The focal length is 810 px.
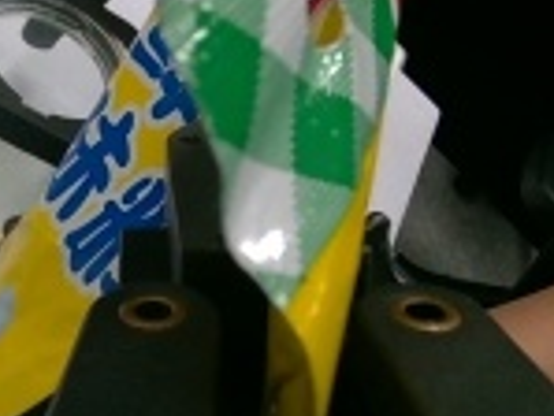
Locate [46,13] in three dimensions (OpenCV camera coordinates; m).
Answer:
(-0.089, -0.075, 0.300)

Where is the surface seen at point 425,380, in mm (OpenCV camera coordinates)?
(12, 14, 68)

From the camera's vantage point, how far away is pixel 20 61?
0.378 meters

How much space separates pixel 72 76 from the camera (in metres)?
0.394

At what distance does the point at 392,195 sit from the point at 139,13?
7.61 inches

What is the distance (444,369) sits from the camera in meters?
0.070

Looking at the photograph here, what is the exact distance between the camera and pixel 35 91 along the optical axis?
0.375 metres

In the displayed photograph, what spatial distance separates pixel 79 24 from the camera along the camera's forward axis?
0.306 m

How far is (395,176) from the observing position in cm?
53.0

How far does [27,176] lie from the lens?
34.9cm

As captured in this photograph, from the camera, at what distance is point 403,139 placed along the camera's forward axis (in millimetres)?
556
